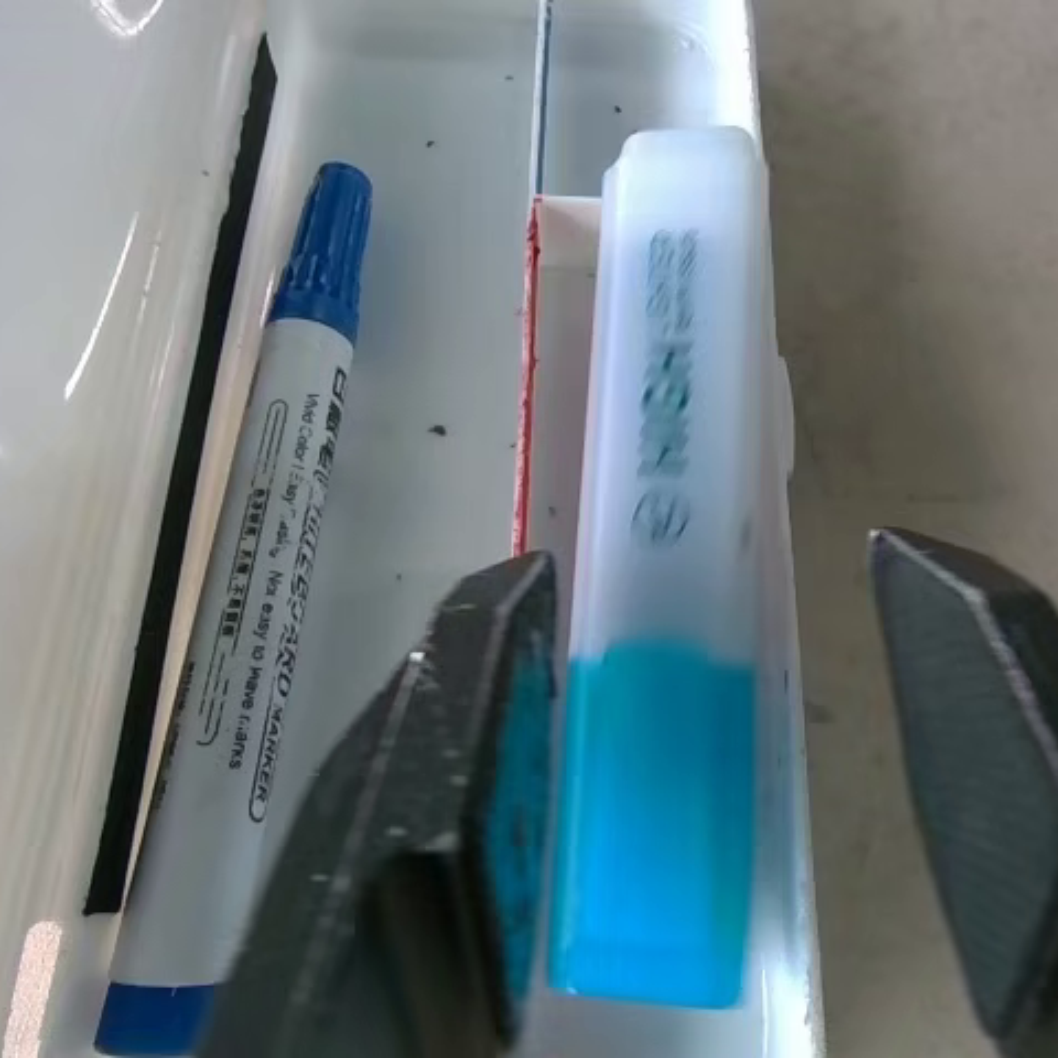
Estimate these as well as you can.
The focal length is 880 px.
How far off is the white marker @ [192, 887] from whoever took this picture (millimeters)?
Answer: Roughly 105 mm.
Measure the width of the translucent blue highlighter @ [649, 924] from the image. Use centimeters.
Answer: 2.2 cm
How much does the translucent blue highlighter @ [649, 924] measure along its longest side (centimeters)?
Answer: That's around 11.8 cm.
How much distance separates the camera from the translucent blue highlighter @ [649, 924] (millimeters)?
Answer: It's 94 mm away.
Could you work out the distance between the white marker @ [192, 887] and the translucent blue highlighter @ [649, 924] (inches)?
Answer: Looks like 2.2 in.
